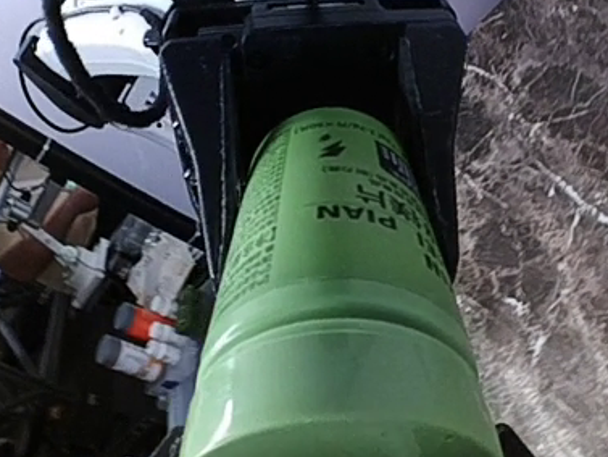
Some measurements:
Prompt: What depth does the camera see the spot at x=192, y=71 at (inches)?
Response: 6.1

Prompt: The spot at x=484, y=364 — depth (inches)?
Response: 18.9

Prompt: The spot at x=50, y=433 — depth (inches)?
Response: 115.0

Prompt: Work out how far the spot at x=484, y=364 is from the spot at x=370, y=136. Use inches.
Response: 15.9

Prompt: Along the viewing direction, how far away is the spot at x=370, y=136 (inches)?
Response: 5.4

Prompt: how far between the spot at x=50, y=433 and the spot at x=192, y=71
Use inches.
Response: 133.3

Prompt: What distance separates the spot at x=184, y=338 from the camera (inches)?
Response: 35.9

